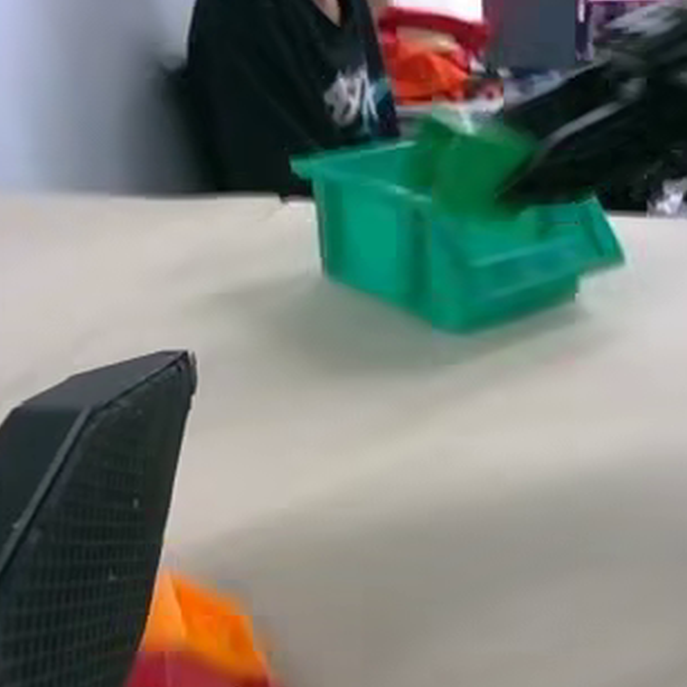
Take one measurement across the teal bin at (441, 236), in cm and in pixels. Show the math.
Real size ≈ 17.6 cm
Opposite edges: (313, 191), (579, 286)
Size in pixels = √((579 - 313)² + (286 - 191)²) = 282 px
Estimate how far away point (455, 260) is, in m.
0.471
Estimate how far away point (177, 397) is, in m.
0.097
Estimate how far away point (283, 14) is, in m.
1.003
